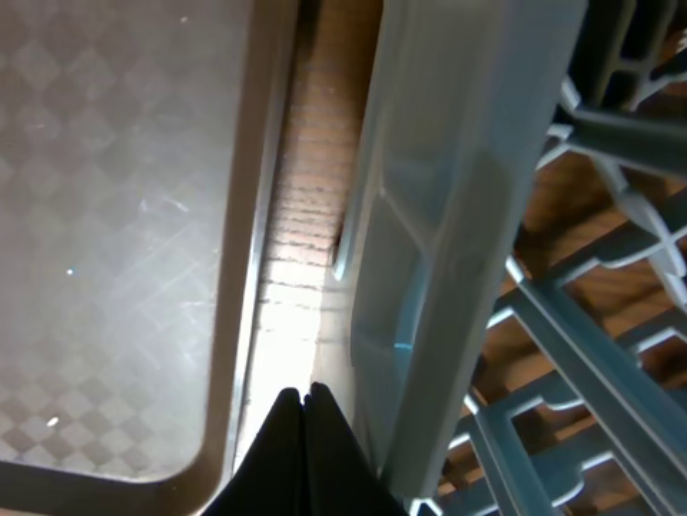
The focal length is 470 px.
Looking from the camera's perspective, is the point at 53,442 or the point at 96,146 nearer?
the point at 96,146

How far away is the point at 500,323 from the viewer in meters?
0.17

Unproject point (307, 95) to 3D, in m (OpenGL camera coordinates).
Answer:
(-0.011, 0.050, -0.142)

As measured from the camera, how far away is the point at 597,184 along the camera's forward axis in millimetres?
158

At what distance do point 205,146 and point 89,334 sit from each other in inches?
3.52

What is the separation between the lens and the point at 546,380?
18.2 centimetres

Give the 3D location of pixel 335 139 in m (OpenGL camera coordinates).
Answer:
(-0.003, 0.037, -0.147)

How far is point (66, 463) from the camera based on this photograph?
0.20 m

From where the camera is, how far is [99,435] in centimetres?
19.1

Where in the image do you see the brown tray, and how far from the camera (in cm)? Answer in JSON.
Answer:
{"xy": [30, 215], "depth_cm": 15.4}

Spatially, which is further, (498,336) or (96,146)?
(498,336)

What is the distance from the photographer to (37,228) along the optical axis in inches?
6.12

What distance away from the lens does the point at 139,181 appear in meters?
0.15

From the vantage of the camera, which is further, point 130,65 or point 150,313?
point 150,313

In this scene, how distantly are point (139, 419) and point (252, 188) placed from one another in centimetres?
11.3

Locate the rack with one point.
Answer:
(430, 245)

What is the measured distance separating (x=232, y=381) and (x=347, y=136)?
10.5 cm

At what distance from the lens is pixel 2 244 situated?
0.16 m

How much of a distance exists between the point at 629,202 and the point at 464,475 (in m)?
0.12
